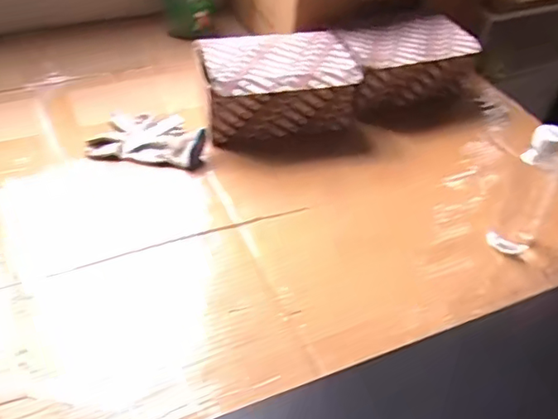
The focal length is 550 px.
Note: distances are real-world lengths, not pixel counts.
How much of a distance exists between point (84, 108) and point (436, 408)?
698 mm

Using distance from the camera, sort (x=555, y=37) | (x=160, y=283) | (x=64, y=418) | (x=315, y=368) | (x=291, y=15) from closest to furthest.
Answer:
1. (x=64, y=418)
2. (x=315, y=368)
3. (x=160, y=283)
4. (x=291, y=15)
5. (x=555, y=37)

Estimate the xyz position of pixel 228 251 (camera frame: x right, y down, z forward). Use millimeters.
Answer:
(-65, 54, 703)

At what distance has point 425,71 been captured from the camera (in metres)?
0.944

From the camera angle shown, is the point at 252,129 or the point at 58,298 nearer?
the point at 58,298

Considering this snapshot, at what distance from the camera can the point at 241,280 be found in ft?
2.208

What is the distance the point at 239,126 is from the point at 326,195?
0.176 metres

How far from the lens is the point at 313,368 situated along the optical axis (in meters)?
0.603

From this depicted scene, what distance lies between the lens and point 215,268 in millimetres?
686

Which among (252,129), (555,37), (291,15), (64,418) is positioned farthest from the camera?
(555,37)

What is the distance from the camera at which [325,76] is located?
2.740ft

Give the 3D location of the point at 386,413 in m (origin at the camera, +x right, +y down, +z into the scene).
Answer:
(0.123, 0.234, 0.628)

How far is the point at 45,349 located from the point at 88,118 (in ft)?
1.376

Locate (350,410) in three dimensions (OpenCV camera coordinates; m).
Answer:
(0.083, 0.233, 0.635)

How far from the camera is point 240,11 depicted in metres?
1.136

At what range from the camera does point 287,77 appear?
82.5 centimetres

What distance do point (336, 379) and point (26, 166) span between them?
53.4cm

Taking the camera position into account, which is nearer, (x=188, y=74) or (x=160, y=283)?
(x=160, y=283)

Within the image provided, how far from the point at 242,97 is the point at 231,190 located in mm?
141

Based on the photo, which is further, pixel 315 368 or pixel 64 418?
pixel 315 368

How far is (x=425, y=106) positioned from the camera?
101.9cm

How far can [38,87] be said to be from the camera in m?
0.945

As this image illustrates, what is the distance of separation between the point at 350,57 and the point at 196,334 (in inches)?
20.25
